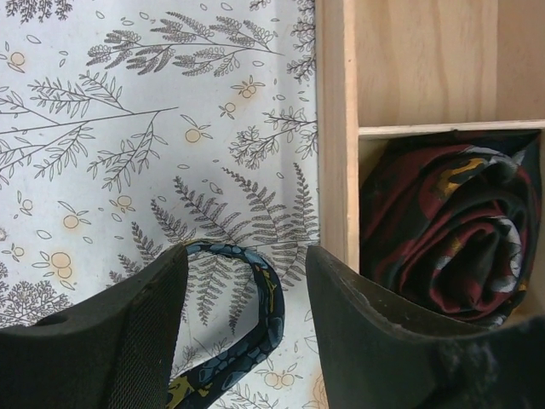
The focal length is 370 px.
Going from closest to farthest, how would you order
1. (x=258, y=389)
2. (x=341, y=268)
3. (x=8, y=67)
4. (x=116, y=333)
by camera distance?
(x=116, y=333), (x=341, y=268), (x=8, y=67), (x=258, y=389)

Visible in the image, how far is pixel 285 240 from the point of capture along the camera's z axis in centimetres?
22.8

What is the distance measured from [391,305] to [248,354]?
131 millimetres

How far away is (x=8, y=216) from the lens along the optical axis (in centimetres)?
20.5

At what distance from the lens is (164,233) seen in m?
0.218

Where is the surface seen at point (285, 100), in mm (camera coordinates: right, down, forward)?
(8, -62, 222)

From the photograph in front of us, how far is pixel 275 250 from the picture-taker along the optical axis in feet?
0.748

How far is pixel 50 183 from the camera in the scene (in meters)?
0.207

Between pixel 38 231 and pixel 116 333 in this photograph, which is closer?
pixel 116 333

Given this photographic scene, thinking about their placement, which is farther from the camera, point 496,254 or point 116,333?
point 496,254

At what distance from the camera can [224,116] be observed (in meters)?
0.218

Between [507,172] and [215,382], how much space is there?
17.3 centimetres

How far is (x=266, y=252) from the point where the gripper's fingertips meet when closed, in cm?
8.0

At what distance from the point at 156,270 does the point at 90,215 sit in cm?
12.8

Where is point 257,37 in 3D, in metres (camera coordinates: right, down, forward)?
(-0.009, -0.098, 0.217)

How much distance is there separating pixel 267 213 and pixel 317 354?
97 mm

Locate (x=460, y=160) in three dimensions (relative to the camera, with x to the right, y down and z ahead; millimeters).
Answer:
(85, -20, 172)

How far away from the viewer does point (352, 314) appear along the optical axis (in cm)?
8.5

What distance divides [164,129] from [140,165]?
0.083ft

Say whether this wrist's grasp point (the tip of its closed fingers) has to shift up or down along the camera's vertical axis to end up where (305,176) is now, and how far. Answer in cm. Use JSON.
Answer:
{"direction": "up", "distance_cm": 3.7}

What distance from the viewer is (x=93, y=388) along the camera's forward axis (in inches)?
2.36

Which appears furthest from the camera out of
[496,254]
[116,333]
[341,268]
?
[496,254]

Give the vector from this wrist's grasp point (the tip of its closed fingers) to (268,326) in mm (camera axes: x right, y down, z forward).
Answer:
(8, 48, 56)

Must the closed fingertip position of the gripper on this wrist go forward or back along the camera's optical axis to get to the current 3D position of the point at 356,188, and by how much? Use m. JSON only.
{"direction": "forward", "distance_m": 0.031}

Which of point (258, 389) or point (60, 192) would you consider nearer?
point (60, 192)

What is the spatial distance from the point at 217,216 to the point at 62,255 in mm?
95

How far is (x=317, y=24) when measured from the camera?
0.712 feet
